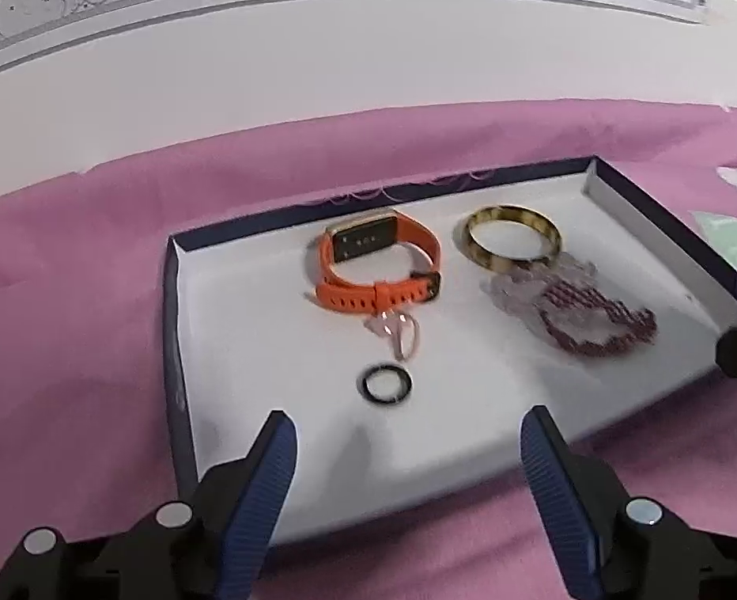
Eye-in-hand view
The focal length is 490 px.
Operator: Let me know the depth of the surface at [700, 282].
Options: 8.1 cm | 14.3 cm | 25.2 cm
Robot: 25.2 cm
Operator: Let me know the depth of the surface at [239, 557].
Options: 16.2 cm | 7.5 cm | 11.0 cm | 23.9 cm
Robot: 7.5 cm
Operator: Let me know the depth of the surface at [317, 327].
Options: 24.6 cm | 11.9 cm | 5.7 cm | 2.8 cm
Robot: 24.6 cm
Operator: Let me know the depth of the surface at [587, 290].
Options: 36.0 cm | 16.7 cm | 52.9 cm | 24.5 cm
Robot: 24.5 cm
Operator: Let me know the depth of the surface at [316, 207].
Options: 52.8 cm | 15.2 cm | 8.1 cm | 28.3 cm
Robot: 28.3 cm
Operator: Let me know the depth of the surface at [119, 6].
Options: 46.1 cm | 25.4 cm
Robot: 25.4 cm
